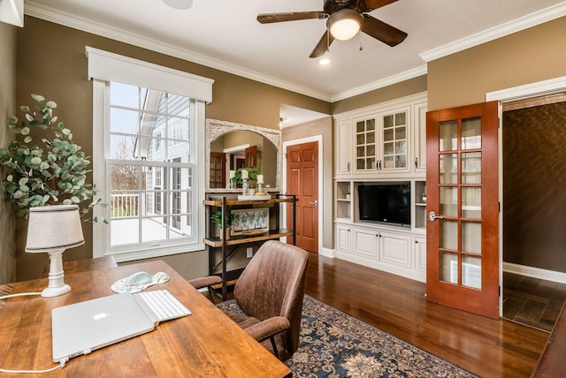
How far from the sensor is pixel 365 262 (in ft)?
14.3

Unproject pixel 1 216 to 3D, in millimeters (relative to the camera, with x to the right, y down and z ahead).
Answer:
(-1853, 183, 1793)

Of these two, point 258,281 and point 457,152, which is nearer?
point 258,281

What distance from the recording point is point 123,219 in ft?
9.07

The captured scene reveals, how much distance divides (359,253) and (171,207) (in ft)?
9.77

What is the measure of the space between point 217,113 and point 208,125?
215 mm

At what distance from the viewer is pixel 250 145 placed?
370cm

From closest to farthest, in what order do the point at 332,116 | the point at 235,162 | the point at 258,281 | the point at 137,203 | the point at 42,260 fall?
the point at 258,281 < the point at 42,260 < the point at 137,203 < the point at 235,162 < the point at 332,116

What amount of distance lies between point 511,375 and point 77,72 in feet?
13.9

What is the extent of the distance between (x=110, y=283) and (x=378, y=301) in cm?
267

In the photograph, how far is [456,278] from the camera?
114 inches

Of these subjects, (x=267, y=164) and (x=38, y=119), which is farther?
(x=267, y=164)

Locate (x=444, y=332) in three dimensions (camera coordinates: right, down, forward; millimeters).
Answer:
(1430, 1273, 2414)

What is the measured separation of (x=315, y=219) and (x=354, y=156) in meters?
1.42

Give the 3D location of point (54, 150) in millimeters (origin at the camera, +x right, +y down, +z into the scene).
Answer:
(-1711, -288, 2039)

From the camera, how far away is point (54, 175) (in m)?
2.04

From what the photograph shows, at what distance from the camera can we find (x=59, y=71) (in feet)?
8.03

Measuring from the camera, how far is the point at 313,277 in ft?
12.6

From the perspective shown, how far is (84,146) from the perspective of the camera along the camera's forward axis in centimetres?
254

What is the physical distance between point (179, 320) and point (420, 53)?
358 cm

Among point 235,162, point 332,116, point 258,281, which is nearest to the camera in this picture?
point 258,281

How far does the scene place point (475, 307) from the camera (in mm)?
2748

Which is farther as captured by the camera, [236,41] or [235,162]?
[235,162]
